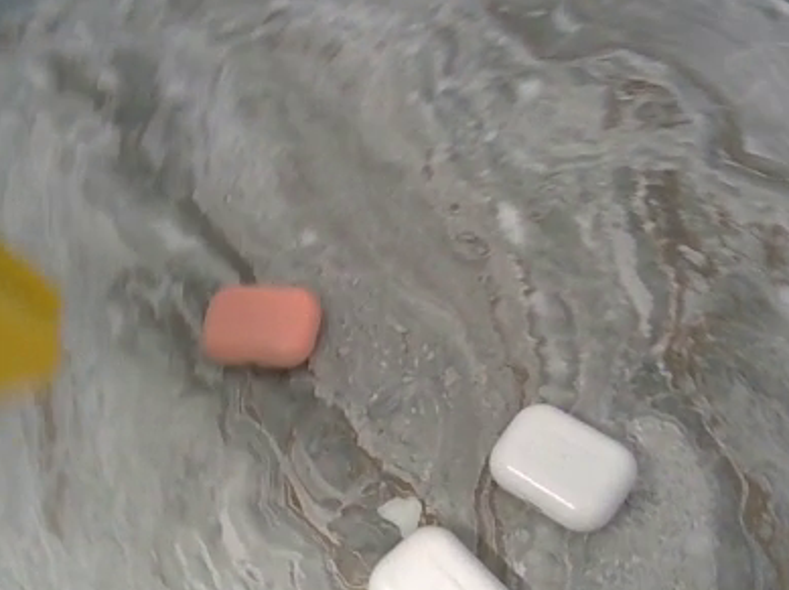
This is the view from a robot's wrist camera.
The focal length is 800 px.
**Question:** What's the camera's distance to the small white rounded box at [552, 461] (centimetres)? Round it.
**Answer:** 34

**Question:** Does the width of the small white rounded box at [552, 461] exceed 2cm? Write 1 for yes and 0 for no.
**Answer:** 1

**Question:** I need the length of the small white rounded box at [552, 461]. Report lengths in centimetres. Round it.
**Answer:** 6

